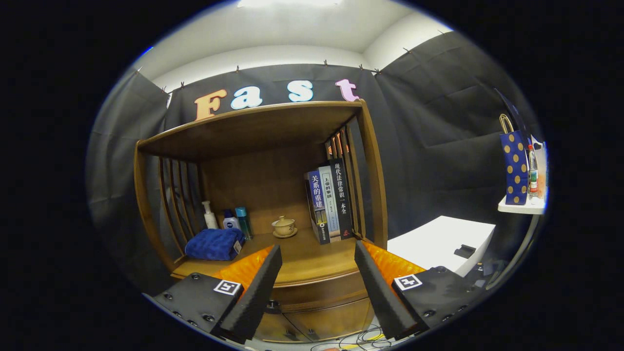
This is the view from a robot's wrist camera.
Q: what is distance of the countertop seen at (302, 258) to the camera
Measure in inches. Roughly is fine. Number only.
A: 15
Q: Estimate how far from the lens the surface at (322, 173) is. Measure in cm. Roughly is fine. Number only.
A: 48
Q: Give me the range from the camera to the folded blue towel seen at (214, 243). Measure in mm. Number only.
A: 384
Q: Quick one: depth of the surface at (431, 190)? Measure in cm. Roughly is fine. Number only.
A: 112
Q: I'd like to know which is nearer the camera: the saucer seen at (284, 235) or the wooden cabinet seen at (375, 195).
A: wooden cabinet
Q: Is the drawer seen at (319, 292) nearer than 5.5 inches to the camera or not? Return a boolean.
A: False
